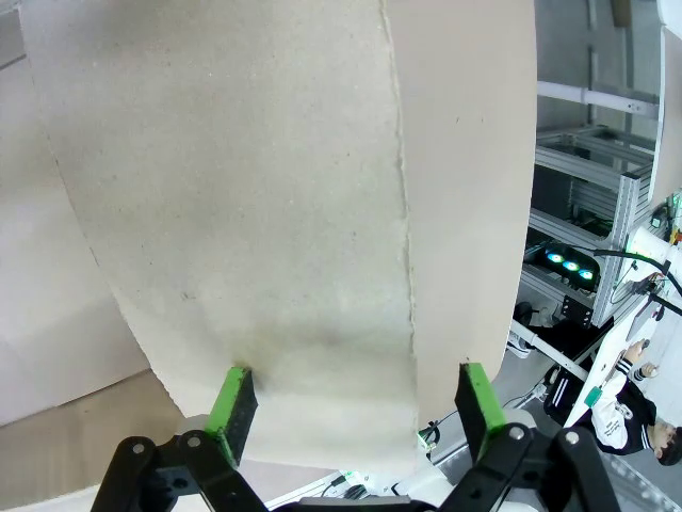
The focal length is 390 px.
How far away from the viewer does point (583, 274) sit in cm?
165.5

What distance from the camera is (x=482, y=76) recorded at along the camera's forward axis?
1.000 feet

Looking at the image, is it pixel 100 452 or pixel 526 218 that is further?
pixel 526 218

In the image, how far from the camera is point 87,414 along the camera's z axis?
23.8cm

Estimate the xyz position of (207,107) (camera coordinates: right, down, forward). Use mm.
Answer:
(-35, -41, 90)

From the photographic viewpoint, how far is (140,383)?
10.28 inches

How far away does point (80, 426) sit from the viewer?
22.8 cm

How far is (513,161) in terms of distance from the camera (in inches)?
14.63

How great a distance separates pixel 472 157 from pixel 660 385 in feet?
9.742

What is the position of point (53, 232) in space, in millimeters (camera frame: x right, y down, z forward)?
(-182, -21, 196)

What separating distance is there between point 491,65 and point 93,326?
15.60 inches

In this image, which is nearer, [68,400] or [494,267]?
[68,400]

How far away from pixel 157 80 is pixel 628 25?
291.1 centimetres

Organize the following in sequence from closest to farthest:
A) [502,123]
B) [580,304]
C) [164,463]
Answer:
[164,463], [502,123], [580,304]

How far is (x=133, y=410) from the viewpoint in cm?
24.1

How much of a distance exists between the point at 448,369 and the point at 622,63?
8.349 ft

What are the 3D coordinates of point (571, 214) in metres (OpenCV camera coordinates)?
(1.134, -0.249, 1.655)

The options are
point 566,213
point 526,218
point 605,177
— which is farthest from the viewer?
point 566,213

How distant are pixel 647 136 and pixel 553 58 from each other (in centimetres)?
113.4

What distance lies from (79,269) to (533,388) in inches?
120.54

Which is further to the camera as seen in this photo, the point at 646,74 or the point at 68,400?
the point at 646,74

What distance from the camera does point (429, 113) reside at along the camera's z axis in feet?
0.974

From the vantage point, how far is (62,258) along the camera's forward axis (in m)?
0.205
